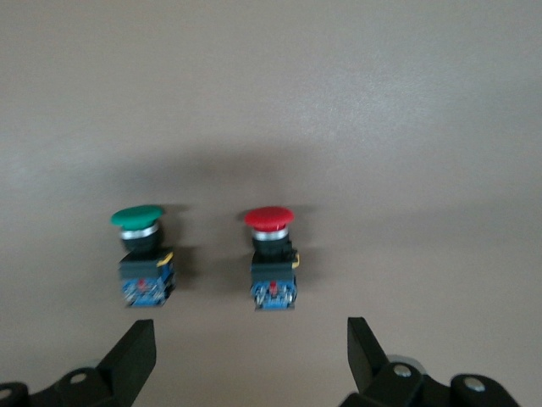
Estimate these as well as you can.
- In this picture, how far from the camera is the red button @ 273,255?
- The red button @ 273,255 lies at roughly 25.8 centimeters from the camera.
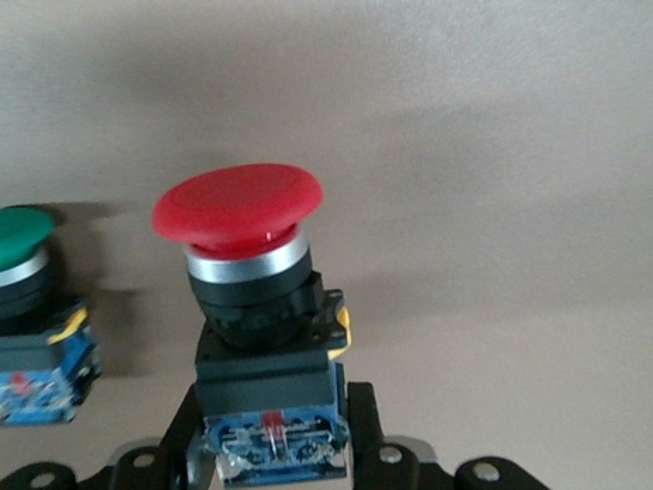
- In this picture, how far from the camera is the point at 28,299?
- The point at 28,299 lies at roughly 19.5 centimeters from the camera.
